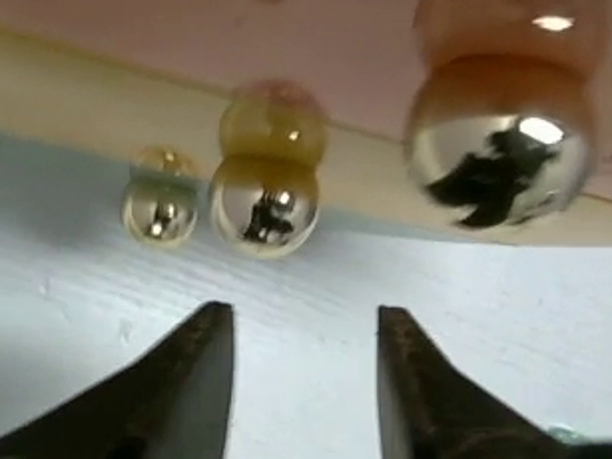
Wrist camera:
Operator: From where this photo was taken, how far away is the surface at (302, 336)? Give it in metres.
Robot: approximately 0.314 m
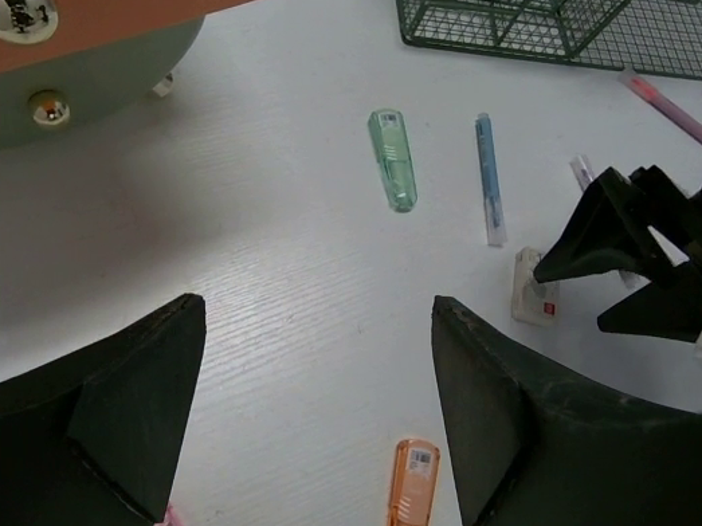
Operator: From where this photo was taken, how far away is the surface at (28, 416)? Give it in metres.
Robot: approximately 0.066 m
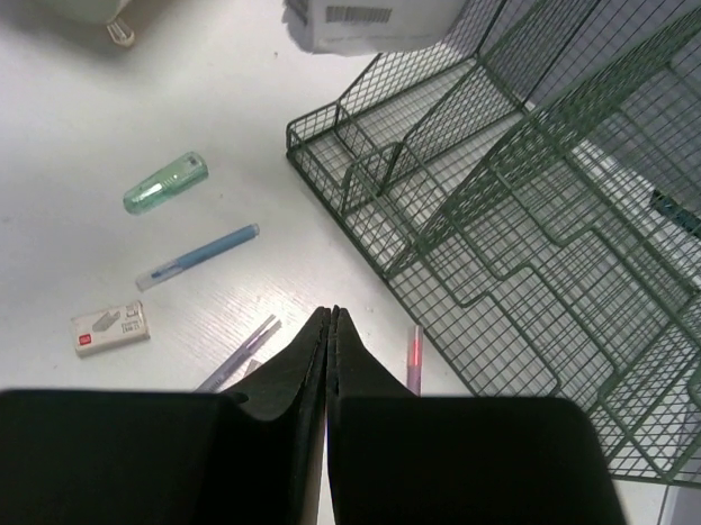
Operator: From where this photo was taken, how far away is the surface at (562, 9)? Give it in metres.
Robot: approximately 0.473 m
